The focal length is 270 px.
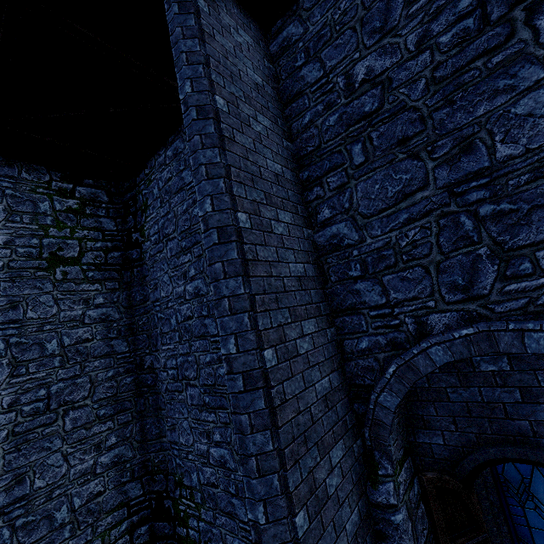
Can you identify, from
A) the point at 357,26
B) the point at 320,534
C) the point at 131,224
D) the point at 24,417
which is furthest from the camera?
the point at 131,224

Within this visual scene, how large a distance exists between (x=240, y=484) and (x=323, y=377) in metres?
3.49

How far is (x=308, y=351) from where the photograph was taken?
3318mm

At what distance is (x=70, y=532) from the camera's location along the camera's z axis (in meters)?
5.74

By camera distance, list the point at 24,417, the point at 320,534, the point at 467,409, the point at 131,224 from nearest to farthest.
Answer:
the point at 320,534
the point at 467,409
the point at 24,417
the point at 131,224

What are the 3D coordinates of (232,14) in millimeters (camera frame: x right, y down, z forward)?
(-594, -3875, 4086)

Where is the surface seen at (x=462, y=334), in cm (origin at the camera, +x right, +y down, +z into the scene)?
(206, 67, 294)

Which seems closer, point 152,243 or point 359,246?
point 359,246

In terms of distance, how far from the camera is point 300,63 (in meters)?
4.39

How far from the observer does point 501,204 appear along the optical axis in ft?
9.23

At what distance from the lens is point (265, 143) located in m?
3.83

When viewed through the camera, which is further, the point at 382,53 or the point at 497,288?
the point at 382,53

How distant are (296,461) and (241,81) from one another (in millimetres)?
4698

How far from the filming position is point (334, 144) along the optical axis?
4.00 m

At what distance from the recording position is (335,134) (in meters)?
4.00

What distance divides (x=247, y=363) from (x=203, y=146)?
240cm

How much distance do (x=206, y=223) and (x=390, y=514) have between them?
4.02 meters

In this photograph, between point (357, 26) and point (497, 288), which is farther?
point (357, 26)

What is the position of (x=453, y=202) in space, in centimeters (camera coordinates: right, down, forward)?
(205, -78, 307)

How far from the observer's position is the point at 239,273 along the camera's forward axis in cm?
283

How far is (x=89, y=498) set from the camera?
20.1 feet

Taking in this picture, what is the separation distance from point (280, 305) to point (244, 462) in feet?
5.13

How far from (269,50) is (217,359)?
19.2 feet
